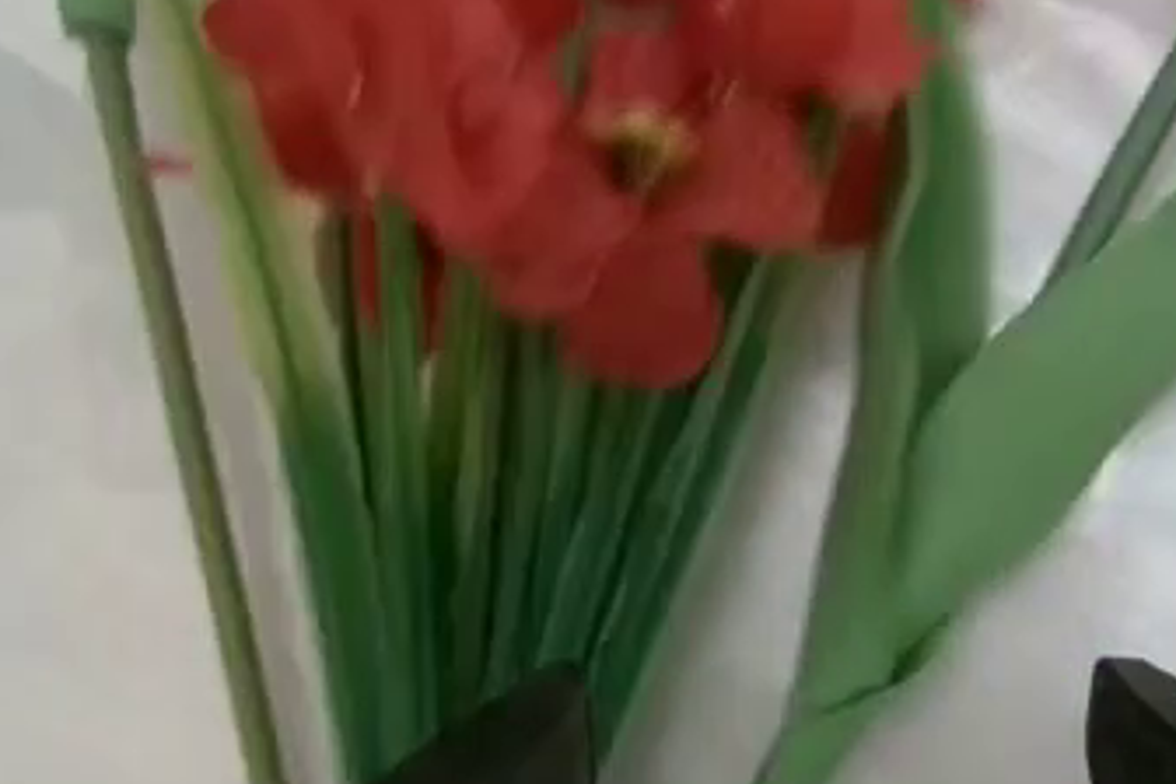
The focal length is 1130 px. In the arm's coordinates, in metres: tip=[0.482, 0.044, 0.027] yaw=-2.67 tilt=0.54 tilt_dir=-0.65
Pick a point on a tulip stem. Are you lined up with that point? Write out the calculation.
Tulip stem: at (869, 642)
Where the gripper would land: (882, 703)
Gap right in the picture ≈ -0.001 m
Gap up in the picture ≈ 0.007 m
Picture right, in the arm's axes = (cos(yaw), sin(yaw)) = (cos(-2.67), sin(-2.67)) = (-0.891, -0.454)
Picture up, in the arm's axes = (-sin(yaw), cos(yaw)) = (0.454, -0.891)
Move = gap right × picture right + gap up × picture up = -0.001 × (-0.891, -0.454) + 0.007 × (0.454, -0.891) = (0.004, -0.006) m
Goal = tip + move = (0.482, 0.044) + (0.004, -0.006) = (0.486, 0.038) m
Distance to move = √(0.004² + (-0.006)²) = 0.007 m
Lined up (within 0.02 m)? 0.007 < 0.02, so yes
